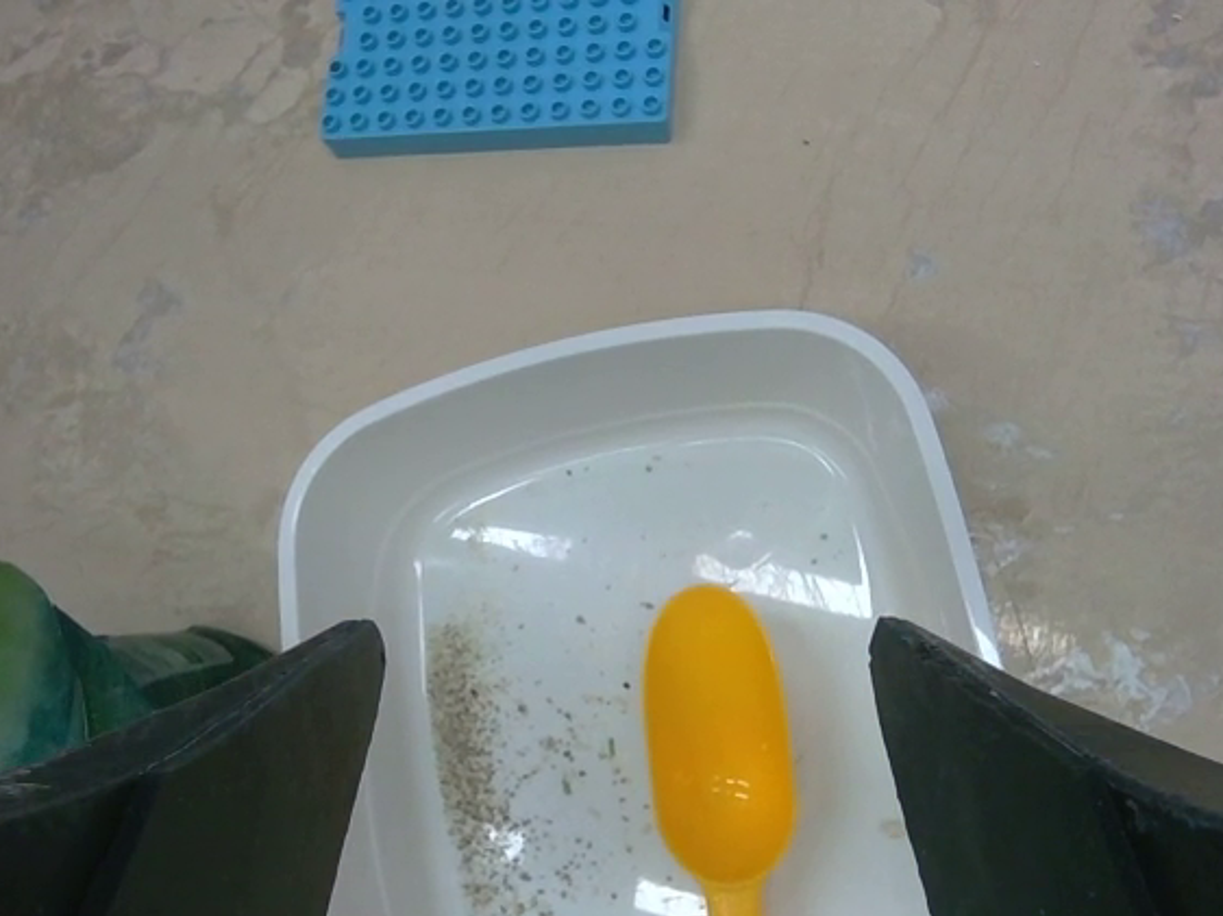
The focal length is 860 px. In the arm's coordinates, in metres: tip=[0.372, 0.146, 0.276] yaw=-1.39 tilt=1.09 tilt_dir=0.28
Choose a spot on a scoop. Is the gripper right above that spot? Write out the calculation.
Scoop: at (719, 729)
Where the gripper would land: (721, 679)
Error right in the picture ≈ -0.002 m
Error up in the picture ≈ -0.020 m
Picture right, in the arm's axes = (cos(yaw), sin(yaw)) = (cos(-1.39), sin(-1.39)) = (0.180, -0.984)
Picture up, in the arm's axes = (-sin(yaw), cos(yaw)) = (0.984, 0.180)
Move = error right * picture right + error up * picture up = -0.002 * (0.180, -0.984) + (-0.020) * (0.984, 0.180) = (-0.020, -0.002) m
Goal = tip + move = (0.372, 0.146) + (-0.020, -0.002) = (0.352, 0.144) m
Length of the move = sqrt((-0.020)^2 + (-0.002)^2) = 0.02010 m
Lined up (within 0.02 m)? 0.02010 >= 0.02, so no
